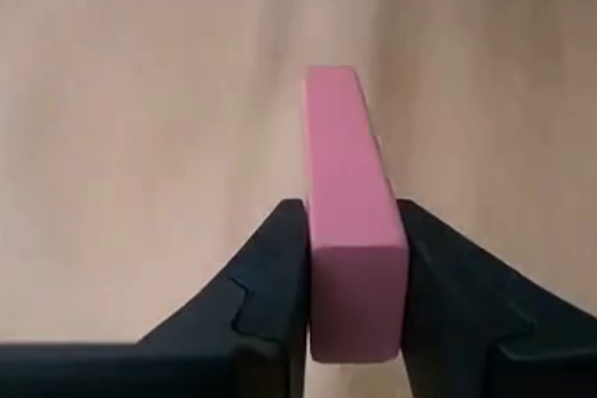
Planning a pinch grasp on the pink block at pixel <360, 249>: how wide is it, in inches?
0.5 in

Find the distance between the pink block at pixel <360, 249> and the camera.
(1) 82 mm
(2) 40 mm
1

